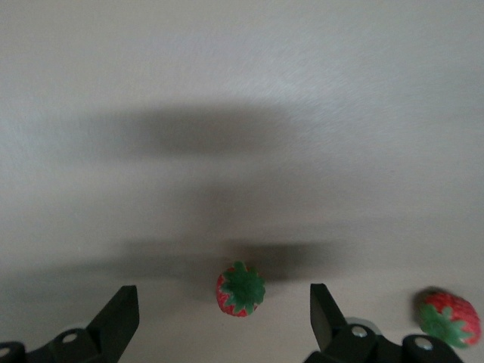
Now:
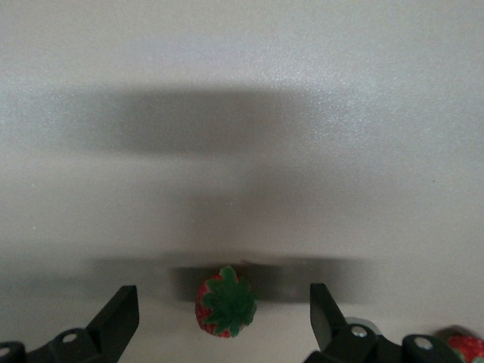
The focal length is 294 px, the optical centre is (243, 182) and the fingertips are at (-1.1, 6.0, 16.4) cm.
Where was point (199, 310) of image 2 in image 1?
[219, 296]
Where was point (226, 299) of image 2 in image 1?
[239, 285]
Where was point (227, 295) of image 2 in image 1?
[239, 282]
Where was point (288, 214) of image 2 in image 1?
[281, 209]
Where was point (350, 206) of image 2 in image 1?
[329, 199]
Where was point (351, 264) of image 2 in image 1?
[337, 246]
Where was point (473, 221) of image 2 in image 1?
[430, 199]
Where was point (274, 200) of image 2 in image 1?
[268, 196]
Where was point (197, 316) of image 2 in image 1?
[217, 300]
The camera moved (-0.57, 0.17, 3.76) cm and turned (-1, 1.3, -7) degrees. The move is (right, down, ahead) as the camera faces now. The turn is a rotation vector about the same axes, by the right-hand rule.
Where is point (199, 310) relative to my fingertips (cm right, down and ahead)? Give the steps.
Same point in image 1: (219, 296)
Lens distortion: small
With the camera's turn undone = (219, 296) rotated by (1, -1.3, 7) degrees = (199, 286)
Shift in y = 286 - 310 = -24 px
Pixels from centre = 286 - 182 = 104 px
Depth = (focal length * move down - pixels from centre * move ahead) / shift = (294 * 0.17 - 104 * 3.76) / (-24) = (49.98 - 391.04) / (-24) = -341.06 / (-24) = 14.2 cm
Right of the camera = (x - centre x) * depth / focal length = (199 - 243) * 14.2 / 294 = -2.1 cm
Down from the camera = (y - centre y) * depth / focal length = (310 - 182) * 14.2 / 294 = 6.2 cm
From the fingertips = (right, down, depth) - fingertips = (-2.1, 6.2, 14.2) - (-1.1, 6.0, 16.4) = (-1.0, 0.2, -2.2) cm
Is that point where the fingertips would close? yes
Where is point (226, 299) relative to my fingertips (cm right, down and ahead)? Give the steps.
Same point in image 1: (239, 285)
Lens distortion: small
With the camera's turn undone = (239, 285) rotated by (1, -1.3, 7) degrees = (220, 278)
Shift in y = 278 - 299 = -21 px
Pixels from centre = 278 - 182 = 96 px
Depth = (focal length * move down - pixels from centre * move ahead) / shift = (294 * 0.17 - 96 * 3.76) / (-21) = (49.98 - 360.96) / (-21) = -310.98 / (-21) = 14.8 cm
Right of the camera = (x - centre x) * depth / focal length = (226 - 243) * 14.8 / 294 = -0.9 cm
Down from the camera = (y - centre y) * depth / focal length = (299 - 182) * 14.8 / 294 = 5.9 cm
From the fingertips = (right, down, depth) - fingertips = (-0.9, 5.9, 14.8) - (-1.1, 6.0, 16.4) = (0.2, -0.1, -1.6) cm
Is that point where the fingertips would close? yes
